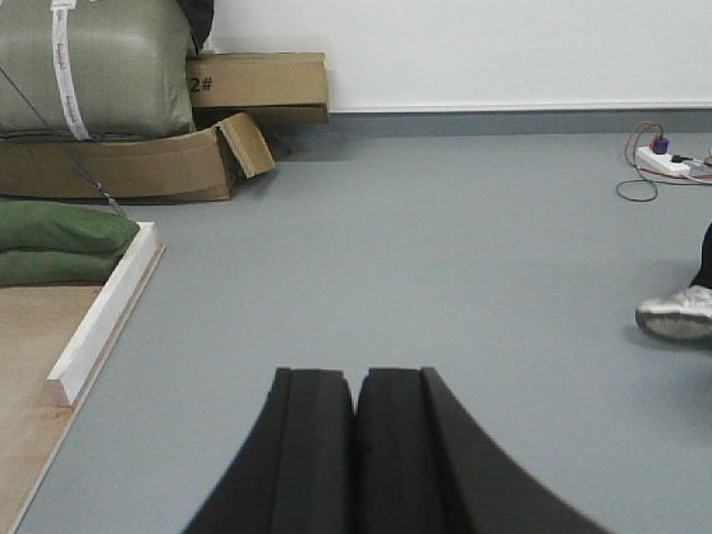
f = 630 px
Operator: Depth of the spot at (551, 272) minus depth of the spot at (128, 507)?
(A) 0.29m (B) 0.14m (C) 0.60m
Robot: C
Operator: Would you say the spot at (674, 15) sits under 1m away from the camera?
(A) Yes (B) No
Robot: B
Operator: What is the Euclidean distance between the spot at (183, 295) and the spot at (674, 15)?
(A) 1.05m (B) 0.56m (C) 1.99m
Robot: C
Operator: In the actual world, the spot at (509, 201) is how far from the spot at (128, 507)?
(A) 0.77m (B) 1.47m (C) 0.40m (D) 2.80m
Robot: B
